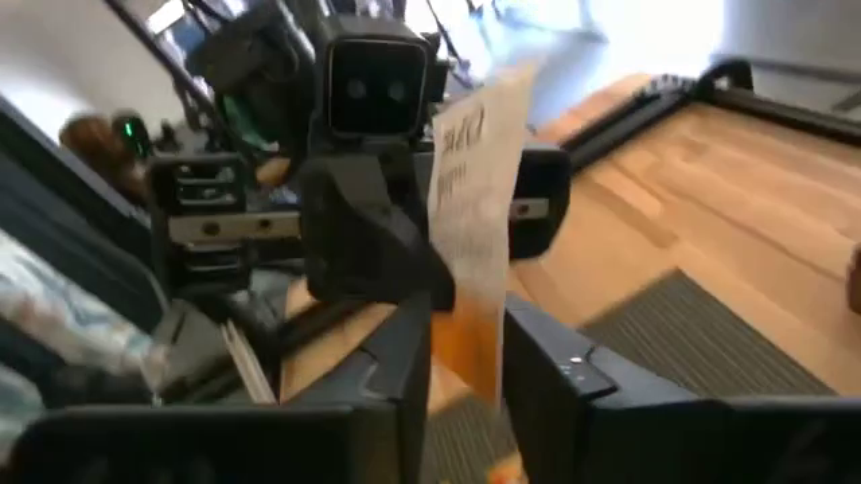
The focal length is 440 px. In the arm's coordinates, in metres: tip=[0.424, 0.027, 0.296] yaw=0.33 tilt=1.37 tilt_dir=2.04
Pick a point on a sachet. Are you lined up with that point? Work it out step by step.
Sachet: pixel (474, 202)
Where the gripper would land if lowered vertically: (478, 328)
Gap right in the picture ≈ 0.015 m
Gap up in the picture ≈ 0.015 m
Picture right, in the arm's axes = (cos(yaw), sin(yaw)) = (cos(0.33), sin(0.33)) = (0.946, 0.324)
Picture up, in the arm's axes = (-sin(yaw), cos(yaw)) = (-0.324, 0.946)
Move = gap right × picture right + gap up × picture up = 0.015 × (0.946, 0.324) + 0.015 × (-0.324, 0.946) = (0.009, 0.019) m
New position = tip + move = (0.424, 0.027) + (0.009, 0.019) = (0.433, 0.046) m
Distance to move = √(0.009² + 0.019²) = 0.021 m
Lined up (within 0.02 m)? 0.021 ≥ 0.02, so no
